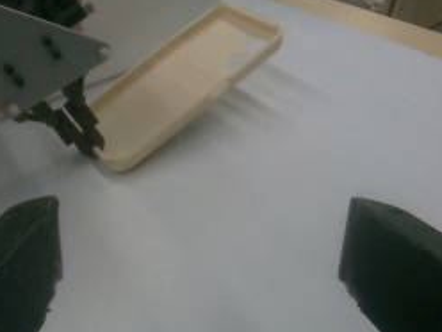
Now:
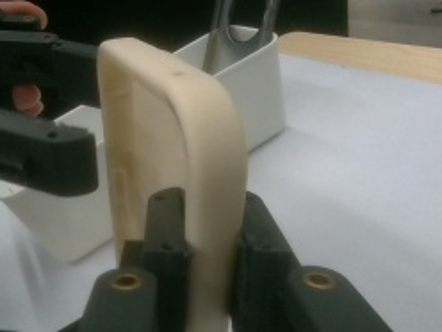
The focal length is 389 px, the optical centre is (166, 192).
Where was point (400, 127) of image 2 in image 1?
[314, 52]
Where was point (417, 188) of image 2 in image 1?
[319, 95]
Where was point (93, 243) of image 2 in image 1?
hidden
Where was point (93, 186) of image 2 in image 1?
moved
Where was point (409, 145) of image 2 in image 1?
[318, 65]
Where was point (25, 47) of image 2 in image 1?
moved
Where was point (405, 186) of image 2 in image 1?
[309, 93]
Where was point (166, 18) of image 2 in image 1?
out of view
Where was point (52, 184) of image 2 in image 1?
moved
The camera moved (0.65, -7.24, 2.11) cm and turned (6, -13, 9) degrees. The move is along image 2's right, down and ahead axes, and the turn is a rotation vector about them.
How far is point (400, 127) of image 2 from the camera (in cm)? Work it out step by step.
In image 1: (314, 52)
Lens distortion: small
Corrected for the turn = (314, 52) rotated by (-6, 13, -9) degrees = (394, 53)
Disparity in y = 53 − 127 = -74 px
Pixels from centre = 53 − 192 = -139 px
Depth = (focal length × move down − pixels from centre × move ahead) ÷ disparity = (389 × (-7.24) − (-139) × 2.11) ÷ (-74) = (-2816.36 − (-293.29)) ÷ (-74) = -2523.07 ÷ (-74) = 34.1 cm
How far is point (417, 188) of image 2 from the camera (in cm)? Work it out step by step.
In image 1: (319, 95)
Lens distortion: small
Corrected for the turn = (319, 95) rotated by (-6, 13, -9) degrees = (410, 96)
Disparity in y = 96 − 188 = -92 px
Pixels from centre = 96 − 192 = -96 px
Depth = (focal length × move down − pixels from centre × move ahead) ÷ disparity = (389 × (-7.24) − (-96) × 2.11) ÷ (-92) = (-2816.36 − (-202.56)) ÷ (-92) = -2613.8 ÷ (-92) = 28.4 cm
